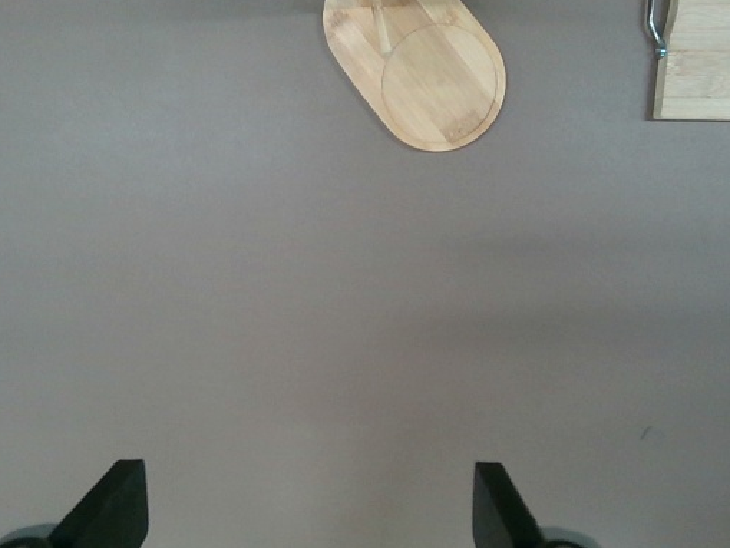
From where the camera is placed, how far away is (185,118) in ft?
1.96

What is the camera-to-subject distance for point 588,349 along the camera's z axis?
25.58 inches

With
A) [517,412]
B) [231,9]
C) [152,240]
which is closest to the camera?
[231,9]

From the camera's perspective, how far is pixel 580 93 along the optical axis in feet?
1.97

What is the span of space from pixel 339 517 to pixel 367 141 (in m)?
0.45

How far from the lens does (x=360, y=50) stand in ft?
1.90

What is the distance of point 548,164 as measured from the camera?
61.3cm

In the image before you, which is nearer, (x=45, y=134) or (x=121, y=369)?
(x=45, y=134)

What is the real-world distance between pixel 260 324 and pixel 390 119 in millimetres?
271

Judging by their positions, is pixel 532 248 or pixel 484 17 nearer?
pixel 484 17

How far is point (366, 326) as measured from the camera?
2.103ft

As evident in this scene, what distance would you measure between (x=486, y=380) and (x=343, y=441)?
0.18 meters

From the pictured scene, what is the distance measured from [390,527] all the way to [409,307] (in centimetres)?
28.2

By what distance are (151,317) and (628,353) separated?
55.6cm

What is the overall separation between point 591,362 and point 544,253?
0.14 metres

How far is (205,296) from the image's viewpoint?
24.88 inches

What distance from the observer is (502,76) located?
58.4 cm

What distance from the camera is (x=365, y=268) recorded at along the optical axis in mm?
629

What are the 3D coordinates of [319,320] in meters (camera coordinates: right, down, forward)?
(-0.053, 0.054, 0.639)

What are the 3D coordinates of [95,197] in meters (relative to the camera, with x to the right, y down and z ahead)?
(-0.302, -0.086, 0.610)

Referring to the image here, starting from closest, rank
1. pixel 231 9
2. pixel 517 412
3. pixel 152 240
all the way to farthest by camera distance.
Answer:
pixel 231 9 → pixel 152 240 → pixel 517 412

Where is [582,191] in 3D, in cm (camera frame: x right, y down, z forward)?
(23.9, -9.0, 61.9)
